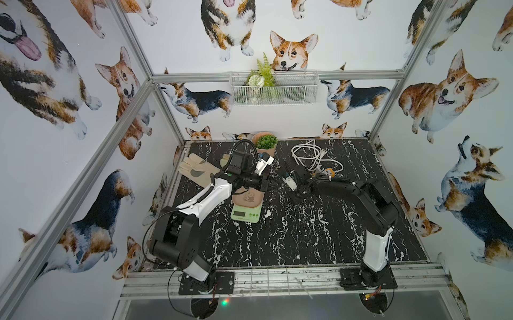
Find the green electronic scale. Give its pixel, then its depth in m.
(238, 213), 0.914 m
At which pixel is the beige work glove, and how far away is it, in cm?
(195, 168), 109.0 cm
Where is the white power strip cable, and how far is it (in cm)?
(309, 154), 117.3 cm
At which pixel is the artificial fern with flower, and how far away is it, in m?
(263, 77), 0.833 m
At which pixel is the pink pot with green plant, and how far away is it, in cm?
(264, 142), 104.4 cm
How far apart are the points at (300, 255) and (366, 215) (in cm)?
41.8
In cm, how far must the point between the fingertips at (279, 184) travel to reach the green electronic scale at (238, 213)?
25.3
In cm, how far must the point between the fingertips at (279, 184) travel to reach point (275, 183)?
2.0
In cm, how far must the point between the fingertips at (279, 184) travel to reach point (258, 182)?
10.3
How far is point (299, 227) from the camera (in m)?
0.89
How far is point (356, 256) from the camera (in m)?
0.82
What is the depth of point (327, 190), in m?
0.65
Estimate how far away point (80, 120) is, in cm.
58.7
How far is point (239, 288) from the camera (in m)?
0.74
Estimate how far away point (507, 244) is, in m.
0.57
